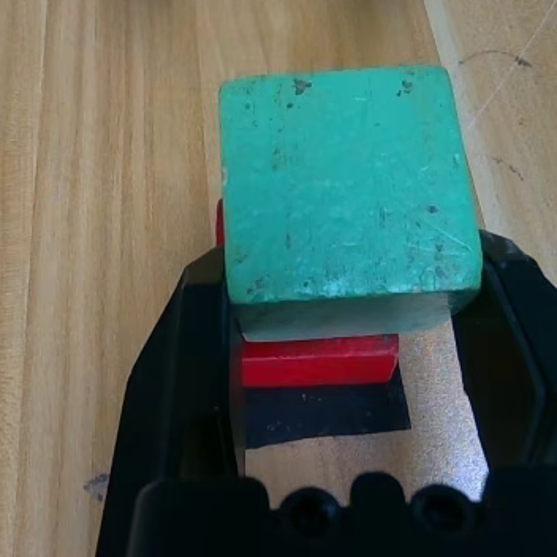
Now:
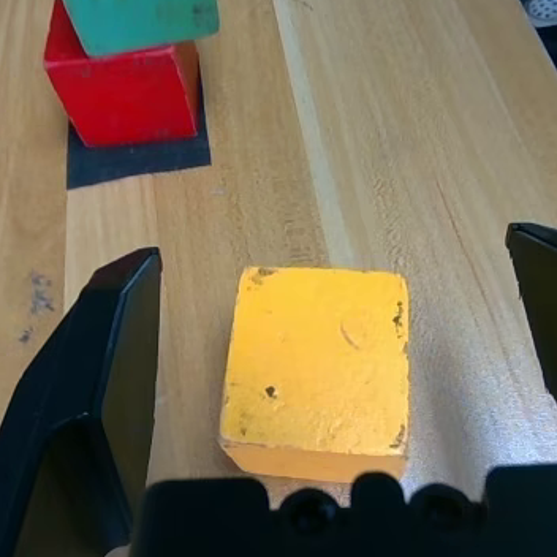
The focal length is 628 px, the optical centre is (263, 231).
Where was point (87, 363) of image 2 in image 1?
on the gripper
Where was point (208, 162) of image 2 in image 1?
[402, 425]
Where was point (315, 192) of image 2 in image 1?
hidden
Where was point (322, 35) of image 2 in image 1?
[539, 223]
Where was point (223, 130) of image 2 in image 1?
[421, 372]
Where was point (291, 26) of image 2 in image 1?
[497, 204]
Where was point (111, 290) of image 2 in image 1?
on the gripper
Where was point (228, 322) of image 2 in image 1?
out of view
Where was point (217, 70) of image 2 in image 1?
hidden
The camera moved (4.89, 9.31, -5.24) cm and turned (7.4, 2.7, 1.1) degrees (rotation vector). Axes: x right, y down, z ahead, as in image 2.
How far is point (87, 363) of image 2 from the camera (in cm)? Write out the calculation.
Same point in image 1: it moves with the camera, so can't triangulate
Depth: about 8.6 cm
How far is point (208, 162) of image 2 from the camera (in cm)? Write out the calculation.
Same point in image 1: (402, 425)
Lens distortion: small
Corrected for the turn = (402, 425) rotated by (-7.4, -2.7, -1.1) degrees = (382, 513)
Shift in y = 513 - 162 = 351 px
Pixels from centre = 513 - 231 = 282 px
Depth = (focal length * move down - pixels from centre * move ahead) / shift = (628 * 9.31 - 282 * (-5.24)) / 351 = (5846.68 - (-1477.68)) / 351 = 7324.36 / 351 = 20.9 cm
